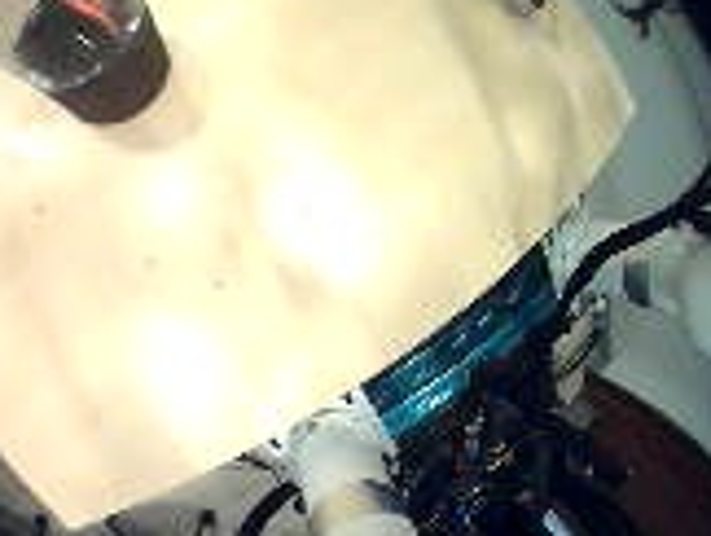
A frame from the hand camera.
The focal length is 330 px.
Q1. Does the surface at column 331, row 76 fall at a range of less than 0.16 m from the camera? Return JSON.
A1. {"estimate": false}

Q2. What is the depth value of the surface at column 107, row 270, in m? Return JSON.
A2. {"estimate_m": 0.26}

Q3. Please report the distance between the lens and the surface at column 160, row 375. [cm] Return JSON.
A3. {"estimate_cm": 28}

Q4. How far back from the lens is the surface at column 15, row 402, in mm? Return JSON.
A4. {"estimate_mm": 216}

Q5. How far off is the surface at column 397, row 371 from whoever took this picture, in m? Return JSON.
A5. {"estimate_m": 0.44}

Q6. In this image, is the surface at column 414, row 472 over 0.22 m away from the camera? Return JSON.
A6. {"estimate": true}

